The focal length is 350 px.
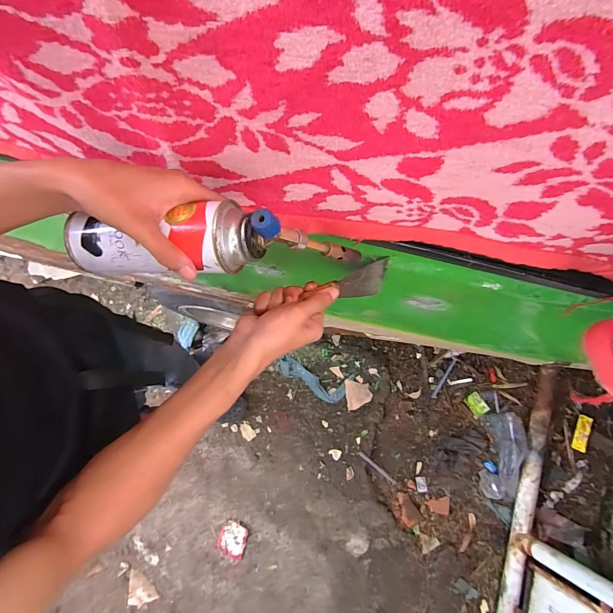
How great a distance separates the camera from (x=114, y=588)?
3.838ft

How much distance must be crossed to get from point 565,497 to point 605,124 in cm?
138.6

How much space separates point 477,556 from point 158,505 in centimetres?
108.7

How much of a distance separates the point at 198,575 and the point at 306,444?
0.541 m

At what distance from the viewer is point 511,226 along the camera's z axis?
0.344 m

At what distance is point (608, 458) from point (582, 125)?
1.420 meters

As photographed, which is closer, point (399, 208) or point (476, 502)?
point (399, 208)

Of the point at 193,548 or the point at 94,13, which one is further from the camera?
the point at 193,548

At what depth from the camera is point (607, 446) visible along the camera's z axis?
1200 mm

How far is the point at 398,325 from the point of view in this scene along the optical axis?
2.286ft

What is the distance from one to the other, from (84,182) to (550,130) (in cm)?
34.8

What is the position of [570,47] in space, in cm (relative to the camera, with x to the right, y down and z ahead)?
(14.8, -14.6, 19.8)

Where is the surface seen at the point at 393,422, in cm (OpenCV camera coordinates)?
(31.5, 42.1, 127.5)

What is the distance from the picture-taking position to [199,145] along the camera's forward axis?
0.327 meters

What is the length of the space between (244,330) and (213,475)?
1048 millimetres

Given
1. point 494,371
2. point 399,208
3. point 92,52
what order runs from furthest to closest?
1. point 494,371
2. point 399,208
3. point 92,52

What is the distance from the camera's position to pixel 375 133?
28.2 centimetres

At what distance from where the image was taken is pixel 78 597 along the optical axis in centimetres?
115.3

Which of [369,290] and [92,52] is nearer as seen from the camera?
[92,52]

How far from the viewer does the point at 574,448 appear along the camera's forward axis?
1.202 meters

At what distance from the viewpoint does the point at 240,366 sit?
358 mm

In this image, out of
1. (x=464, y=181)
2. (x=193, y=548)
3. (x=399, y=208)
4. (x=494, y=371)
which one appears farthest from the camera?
(x=494, y=371)

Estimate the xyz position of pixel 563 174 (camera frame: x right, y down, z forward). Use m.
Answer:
(0.202, -0.104, 0.277)
